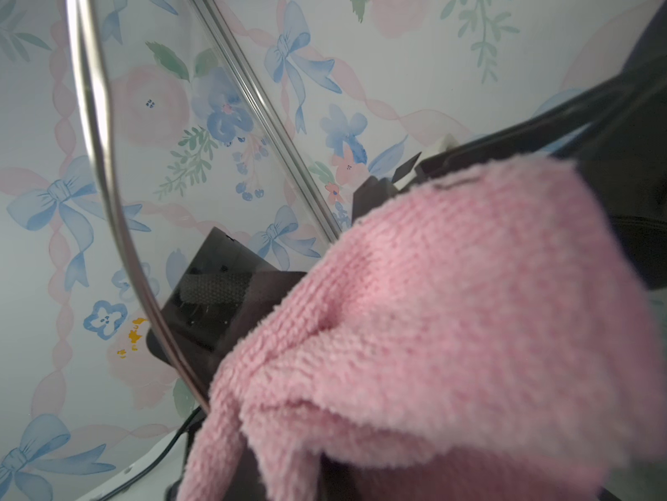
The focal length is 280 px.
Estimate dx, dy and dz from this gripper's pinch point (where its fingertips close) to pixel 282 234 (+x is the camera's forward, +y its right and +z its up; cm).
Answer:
(56.9, -11.6, 8.8)

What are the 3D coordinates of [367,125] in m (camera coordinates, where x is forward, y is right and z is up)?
(0.501, 0.054, 0.204)

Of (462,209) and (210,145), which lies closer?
(462,209)

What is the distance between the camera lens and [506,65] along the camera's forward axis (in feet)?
1.110

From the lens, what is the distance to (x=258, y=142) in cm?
64.0

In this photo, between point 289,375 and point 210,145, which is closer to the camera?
point 289,375

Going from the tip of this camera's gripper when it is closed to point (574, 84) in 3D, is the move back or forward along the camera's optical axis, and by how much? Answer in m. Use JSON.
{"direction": "forward", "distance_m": 0.220}

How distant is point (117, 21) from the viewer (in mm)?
478

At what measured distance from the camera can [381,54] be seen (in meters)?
0.419

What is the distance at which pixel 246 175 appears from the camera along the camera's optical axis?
62.1 centimetres

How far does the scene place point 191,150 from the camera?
0.552 meters

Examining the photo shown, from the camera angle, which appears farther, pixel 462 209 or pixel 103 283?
pixel 103 283

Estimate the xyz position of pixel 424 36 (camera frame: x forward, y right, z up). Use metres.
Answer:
(0.373, 0.112, 0.252)

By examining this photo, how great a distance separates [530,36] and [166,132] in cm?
57.4

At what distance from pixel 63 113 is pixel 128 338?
37.9 cm

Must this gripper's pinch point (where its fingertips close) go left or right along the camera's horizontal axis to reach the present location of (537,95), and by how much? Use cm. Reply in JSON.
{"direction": "right", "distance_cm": 23.0}

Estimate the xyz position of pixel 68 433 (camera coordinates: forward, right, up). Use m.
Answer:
(0.414, -0.446, -0.287)

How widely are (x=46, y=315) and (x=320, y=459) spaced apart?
22.73 inches

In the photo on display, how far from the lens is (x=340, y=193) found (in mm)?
647

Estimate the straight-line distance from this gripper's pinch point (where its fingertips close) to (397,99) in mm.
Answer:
448

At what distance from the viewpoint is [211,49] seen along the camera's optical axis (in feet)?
1.913

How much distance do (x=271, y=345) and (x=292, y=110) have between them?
2.013ft

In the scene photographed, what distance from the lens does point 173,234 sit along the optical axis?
524 mm

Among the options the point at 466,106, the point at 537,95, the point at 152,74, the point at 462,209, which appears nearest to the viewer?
the point at 462,209

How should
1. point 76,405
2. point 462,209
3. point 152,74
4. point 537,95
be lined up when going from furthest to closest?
point 152,74 > point 76,405 > point 537,95 > point 462,209

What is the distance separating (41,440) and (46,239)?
1.005ft

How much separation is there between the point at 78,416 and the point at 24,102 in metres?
0.490
